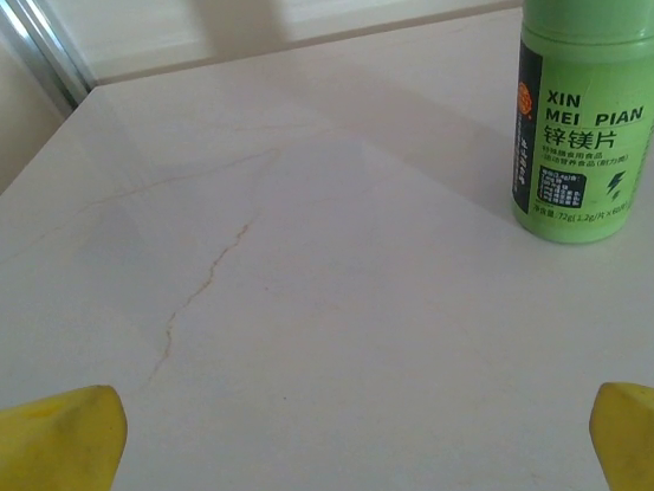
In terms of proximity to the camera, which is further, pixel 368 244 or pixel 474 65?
pixel 474 65

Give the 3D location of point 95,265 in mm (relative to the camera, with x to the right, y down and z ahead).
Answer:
(-127, 11, 261)

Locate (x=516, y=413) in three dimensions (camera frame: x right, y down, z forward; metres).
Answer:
(0.063, 0.056, 0.153)

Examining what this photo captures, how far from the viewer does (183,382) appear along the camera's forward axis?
19.4 cm

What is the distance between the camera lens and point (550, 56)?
0.476 feet

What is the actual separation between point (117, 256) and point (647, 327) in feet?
0.830

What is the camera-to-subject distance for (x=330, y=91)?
33.8 centimetres

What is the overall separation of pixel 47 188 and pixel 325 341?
10.04 inches

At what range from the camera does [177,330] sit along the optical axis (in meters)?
0.214

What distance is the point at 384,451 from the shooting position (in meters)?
0.155

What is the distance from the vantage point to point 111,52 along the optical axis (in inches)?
18.37

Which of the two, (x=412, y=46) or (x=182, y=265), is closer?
(x=182, y=265)

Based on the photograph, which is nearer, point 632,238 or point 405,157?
point 632,238

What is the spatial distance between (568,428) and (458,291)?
0.065 meters

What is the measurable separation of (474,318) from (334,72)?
0.247 metres

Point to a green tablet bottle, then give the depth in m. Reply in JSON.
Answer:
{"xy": [590, 95], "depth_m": 0.144}

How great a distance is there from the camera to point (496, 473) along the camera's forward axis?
5.60 inches

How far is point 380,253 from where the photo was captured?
0.711ft
